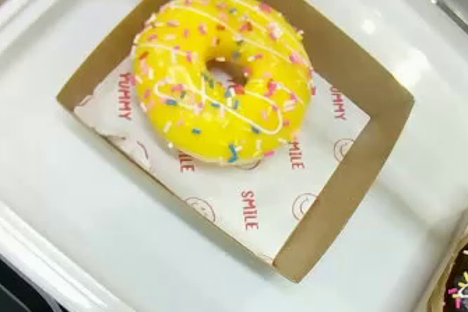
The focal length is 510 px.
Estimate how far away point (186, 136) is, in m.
0.231
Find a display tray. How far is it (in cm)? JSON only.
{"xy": [46, 192], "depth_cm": 24.0}
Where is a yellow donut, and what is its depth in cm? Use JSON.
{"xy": [217, 122], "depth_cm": 22.9}
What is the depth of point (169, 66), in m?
0.226
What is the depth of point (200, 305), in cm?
25.0
